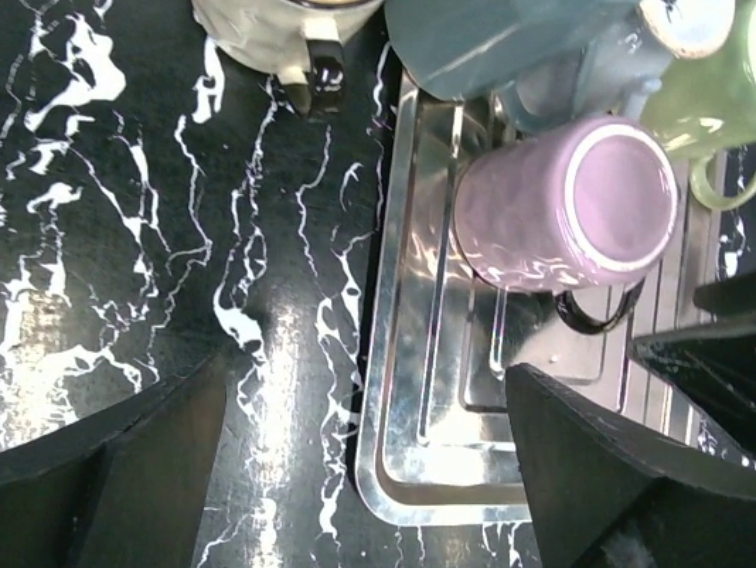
Seen from the camera, is the motion left or right when the hand shifts sideways from where the white mug seen at [281, 12] is to where the green mug seen at [743, 95] is? Answer: right
If this photo were rotated 90 degrees clockwise, would the white mug seen at [281, 12] end up below or above the green mug seen at [743, 95]? Answer: above
